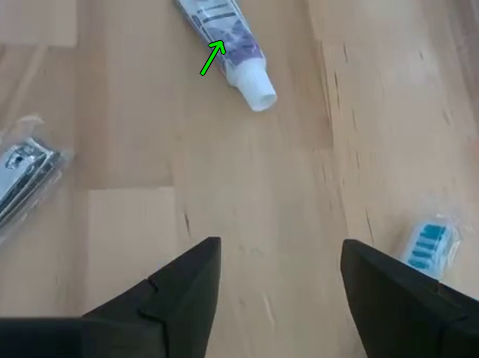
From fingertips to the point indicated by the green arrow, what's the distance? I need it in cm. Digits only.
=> 12.4
